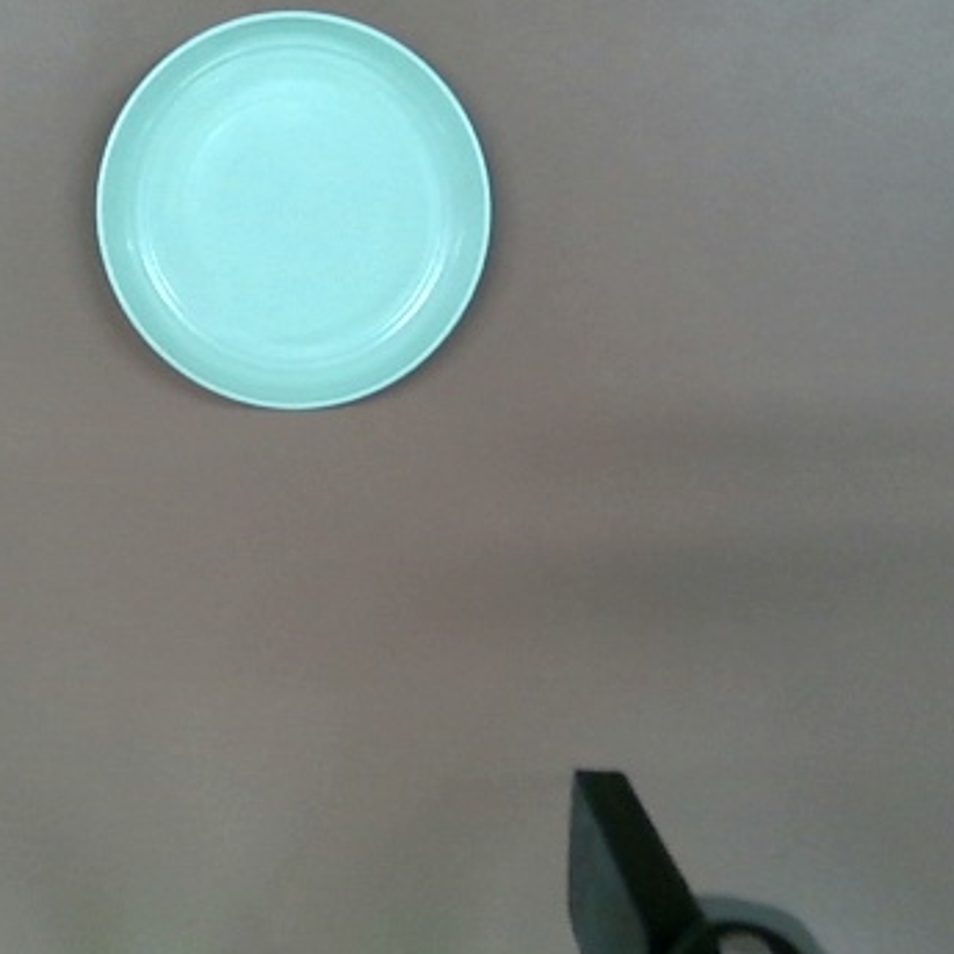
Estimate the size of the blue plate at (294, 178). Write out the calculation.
Physical size ≈ 19.8 cm
Opposite edges: (293, 12), (293, 407)
Size in pixels = 407 − 12 = 395 px
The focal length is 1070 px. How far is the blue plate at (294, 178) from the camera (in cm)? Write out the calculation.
Distance from the camera = focal length × physical size / size in pixels = 1070 × 19.8 / 395 = 53.6 cm
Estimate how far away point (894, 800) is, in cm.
65.2
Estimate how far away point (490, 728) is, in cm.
63.2
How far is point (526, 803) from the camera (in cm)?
64.4
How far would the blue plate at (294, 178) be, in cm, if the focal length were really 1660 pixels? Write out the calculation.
Distance from the camera = focal length × physical size / size in pixels = 1660 × 19.8 / 395 = 83.2 cm
